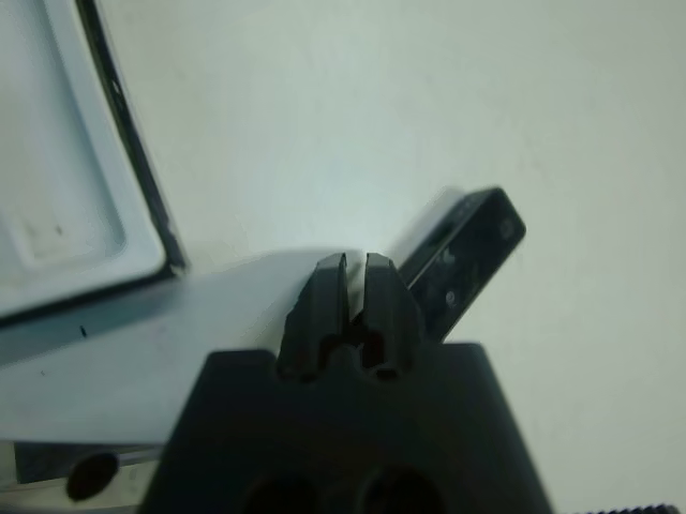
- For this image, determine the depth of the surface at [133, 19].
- I'd estimate 0.088 m.
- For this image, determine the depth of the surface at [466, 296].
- I'd estimate 0.131 m.
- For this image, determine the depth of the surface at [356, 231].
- I'd estimate 0.123 m.
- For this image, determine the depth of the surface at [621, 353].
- I'd estimate 0.208 m.
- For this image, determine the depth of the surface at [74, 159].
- I'd estimate 0.085 m.
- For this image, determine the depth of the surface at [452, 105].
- I'd estimate 0.134 m.
